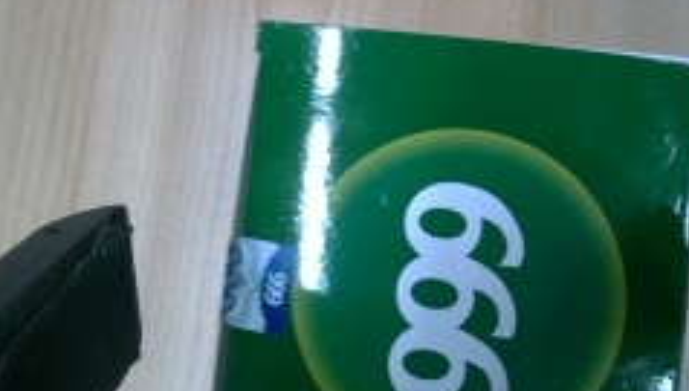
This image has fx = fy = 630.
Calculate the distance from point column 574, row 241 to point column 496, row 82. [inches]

1.2 inches

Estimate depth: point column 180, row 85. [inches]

7.6 inches

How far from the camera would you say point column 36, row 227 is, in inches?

7.7 inches

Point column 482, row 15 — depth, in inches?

7.2 inches

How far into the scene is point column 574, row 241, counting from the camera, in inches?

4.0 inches

